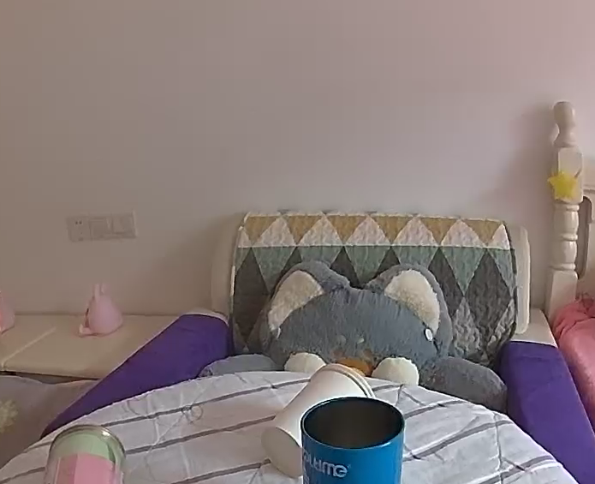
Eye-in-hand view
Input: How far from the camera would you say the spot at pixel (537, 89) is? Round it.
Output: ~112 cm
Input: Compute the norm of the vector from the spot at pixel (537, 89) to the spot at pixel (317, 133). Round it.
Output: ~54 cm
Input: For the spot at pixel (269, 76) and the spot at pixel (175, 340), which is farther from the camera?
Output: the spot at pixel (269, 76)
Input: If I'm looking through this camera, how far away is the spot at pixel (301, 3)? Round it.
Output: ~123 cm
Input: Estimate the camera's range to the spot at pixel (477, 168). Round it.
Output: ~120 cm
